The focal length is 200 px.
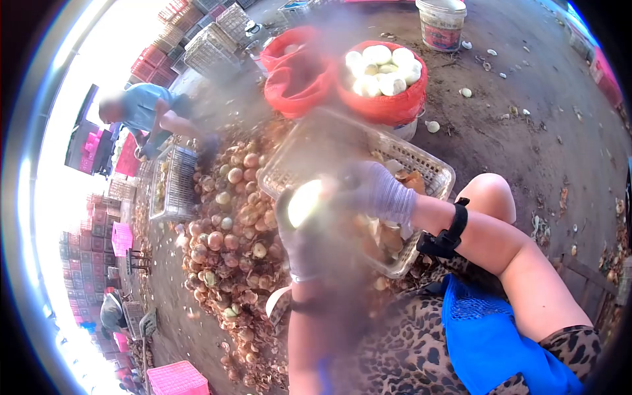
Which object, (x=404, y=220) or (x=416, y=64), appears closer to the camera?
(x=404, y=220)

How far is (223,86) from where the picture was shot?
4.809ft

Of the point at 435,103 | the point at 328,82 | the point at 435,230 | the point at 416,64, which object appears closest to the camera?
the point at 435,230

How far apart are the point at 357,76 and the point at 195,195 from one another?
1225mm

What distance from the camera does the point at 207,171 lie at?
116.6 centimetres

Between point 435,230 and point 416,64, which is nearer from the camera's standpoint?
point 435,230

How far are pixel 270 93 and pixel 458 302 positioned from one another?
80.5cm

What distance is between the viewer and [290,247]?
0.310m

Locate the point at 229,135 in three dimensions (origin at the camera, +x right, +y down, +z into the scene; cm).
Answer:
(-71.4, -46.9, 120.1)

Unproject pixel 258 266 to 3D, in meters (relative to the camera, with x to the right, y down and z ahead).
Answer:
(-0.373, 0.310, 0.930)

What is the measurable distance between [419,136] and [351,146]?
35.0 centimetres

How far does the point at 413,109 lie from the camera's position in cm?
58.1

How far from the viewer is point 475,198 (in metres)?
0.301

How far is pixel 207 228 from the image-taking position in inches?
36.70

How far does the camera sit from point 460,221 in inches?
9.67

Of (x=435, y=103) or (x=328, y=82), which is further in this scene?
(x=435, y=103)

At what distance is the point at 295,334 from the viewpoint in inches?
12.20

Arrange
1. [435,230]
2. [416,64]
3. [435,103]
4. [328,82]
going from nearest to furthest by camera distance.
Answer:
[435,230], [416,64], [328,82], [435,103]

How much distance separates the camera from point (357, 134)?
712mm

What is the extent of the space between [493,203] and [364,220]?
0.403 m

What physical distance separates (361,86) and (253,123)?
0.854 metres

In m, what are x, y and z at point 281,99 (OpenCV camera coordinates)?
(-0.180, -0.357, 0.612)

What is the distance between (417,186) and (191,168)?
1416mm
